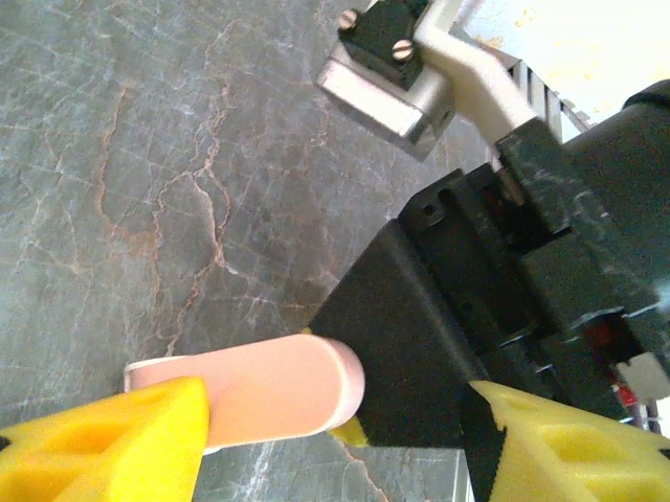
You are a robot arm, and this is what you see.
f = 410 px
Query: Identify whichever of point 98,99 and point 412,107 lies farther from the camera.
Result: point 98,99
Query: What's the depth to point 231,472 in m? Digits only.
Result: 0.136
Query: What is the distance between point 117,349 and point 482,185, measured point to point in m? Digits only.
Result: 0.119
